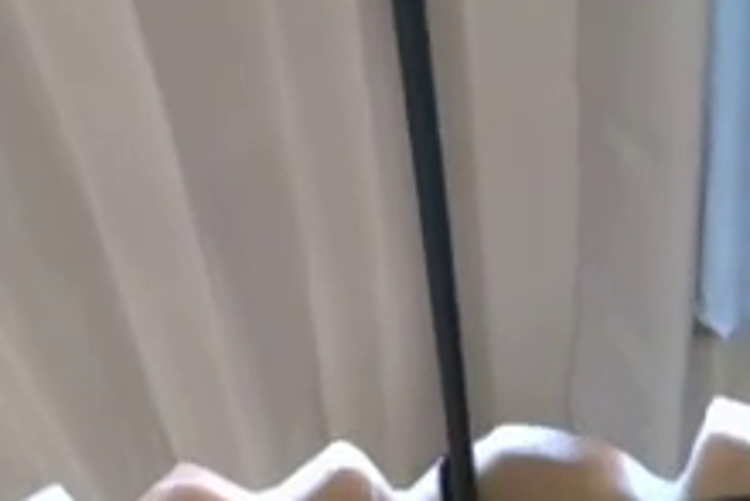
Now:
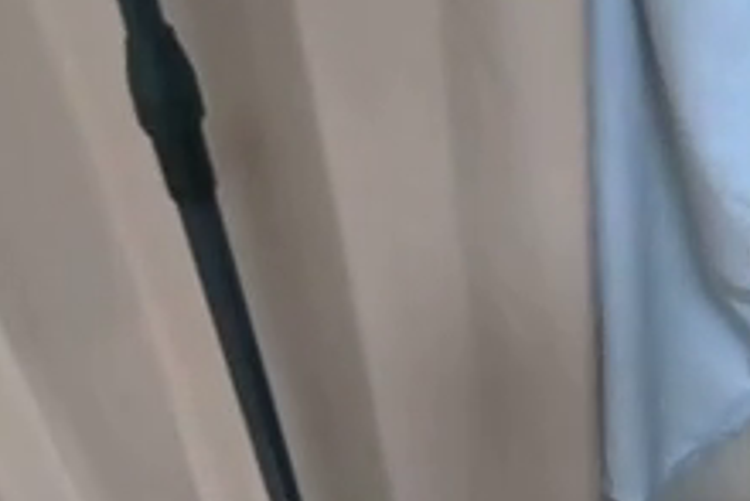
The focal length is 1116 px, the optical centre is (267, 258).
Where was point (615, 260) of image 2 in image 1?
[722, 83]
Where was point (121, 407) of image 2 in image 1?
[263, 248]
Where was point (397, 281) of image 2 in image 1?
[517, 124]
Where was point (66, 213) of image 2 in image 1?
[237, 55]
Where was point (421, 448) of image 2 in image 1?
[522, 294]
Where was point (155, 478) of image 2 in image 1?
[283, 324]
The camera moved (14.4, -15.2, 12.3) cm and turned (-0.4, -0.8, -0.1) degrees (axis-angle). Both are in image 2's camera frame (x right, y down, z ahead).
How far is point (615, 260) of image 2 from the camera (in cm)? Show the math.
Match in image 1: (722, 83)
Lens distortion: small
Corrected for the turn = (722, 83) rotated by (0.4, 0.8, 0.1) degrees = (741, 75)
Disparity in y = 75 - 260 = -185 px
Pixels from centre = 75 - 258 = -183 px
Depth = (focal length × move down - pixels from centre × move ahead) / disparity = (1116 × (-15.2) - (-183) × 12.3) / (-185) = (-16963.2 - (-2250.9)) / (-185) = -14712.3 / (-185) = 79.5 cm
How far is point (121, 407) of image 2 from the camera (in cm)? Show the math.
Match in image 1: (263, 248)
Lens distortion: small
Corrected for the turn = (263, 248) rotated by (0.4, 0.8, 0.1) degrees = (279, 240)
Disparity in y = 240 - 407 = -167 px
Pixels from centre = 240 - 258 = -18 px
Depth = (focal length × move down - pixels from centre × move ahead) / disparity = (1116 × (-15.2) - (-18) × 12.3) / (-167) = (-16963.2 - (-221.4)) / (-167) = -16741.8 / (-167) = 100.3 cm
